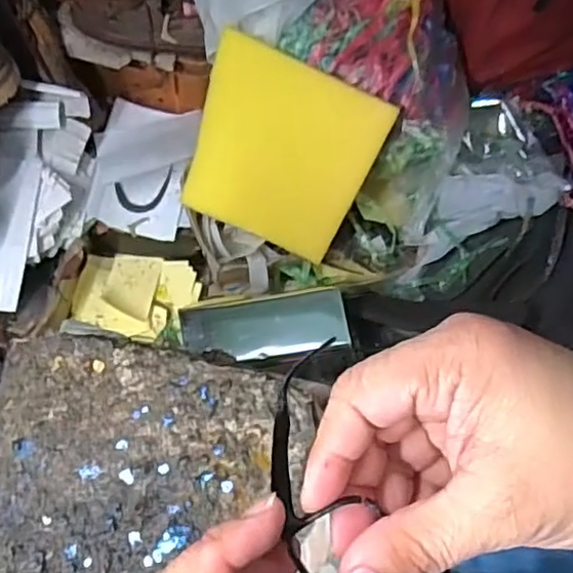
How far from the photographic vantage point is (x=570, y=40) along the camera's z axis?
0.863 metres

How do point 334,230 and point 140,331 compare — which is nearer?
point 334,230

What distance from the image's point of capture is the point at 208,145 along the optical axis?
0.856 m

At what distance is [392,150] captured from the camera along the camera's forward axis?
85.0 cm

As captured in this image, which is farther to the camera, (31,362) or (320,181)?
(320,181)

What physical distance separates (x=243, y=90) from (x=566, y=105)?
17.31 inches

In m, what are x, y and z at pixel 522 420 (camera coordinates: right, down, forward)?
(0.072, 0.041, 0.191)

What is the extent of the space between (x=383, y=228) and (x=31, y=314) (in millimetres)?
537

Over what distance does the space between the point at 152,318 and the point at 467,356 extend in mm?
843

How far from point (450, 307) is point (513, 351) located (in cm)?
74.0

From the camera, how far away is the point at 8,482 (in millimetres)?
434

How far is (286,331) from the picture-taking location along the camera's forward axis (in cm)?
84.9

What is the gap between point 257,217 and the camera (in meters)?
0.888

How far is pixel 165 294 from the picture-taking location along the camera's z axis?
101.9cm

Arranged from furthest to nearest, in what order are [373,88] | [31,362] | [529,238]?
1. [529,238]
2. [373,88]
3. [31,362]

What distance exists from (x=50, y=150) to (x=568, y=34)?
0.717 metres

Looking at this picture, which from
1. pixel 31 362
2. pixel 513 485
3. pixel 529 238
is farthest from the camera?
pixel 529 238

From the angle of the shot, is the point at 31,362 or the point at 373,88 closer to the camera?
the point at 31,362

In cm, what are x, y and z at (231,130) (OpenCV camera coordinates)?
(-7.4, -20.6, 84.2)

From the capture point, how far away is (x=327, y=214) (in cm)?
87.0

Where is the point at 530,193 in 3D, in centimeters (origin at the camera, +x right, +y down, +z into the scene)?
(33.5, -12.7, 88.0)

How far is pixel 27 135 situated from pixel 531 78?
0.704 metres

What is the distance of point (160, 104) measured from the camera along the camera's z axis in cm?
100.6
